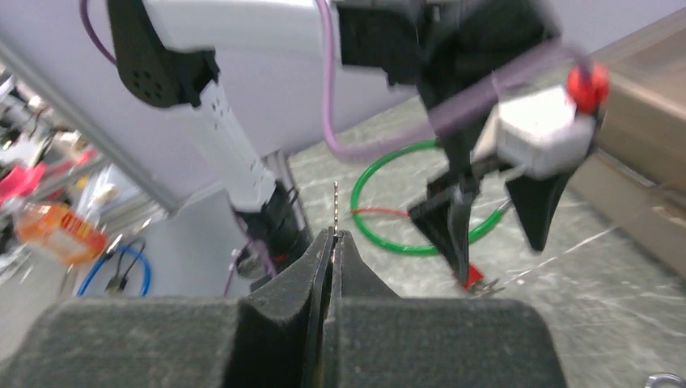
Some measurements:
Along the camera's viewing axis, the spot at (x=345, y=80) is eight hundred eight millimetres out.
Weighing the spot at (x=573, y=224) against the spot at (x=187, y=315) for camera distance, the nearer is the spot at (x=187, y=315).
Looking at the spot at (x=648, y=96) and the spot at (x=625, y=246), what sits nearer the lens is the spot at (x=648, y=96).
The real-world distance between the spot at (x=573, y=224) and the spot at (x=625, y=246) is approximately sixty-seven millimetres.
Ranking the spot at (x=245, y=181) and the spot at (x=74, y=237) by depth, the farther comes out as the spot at (x=74, y=237).
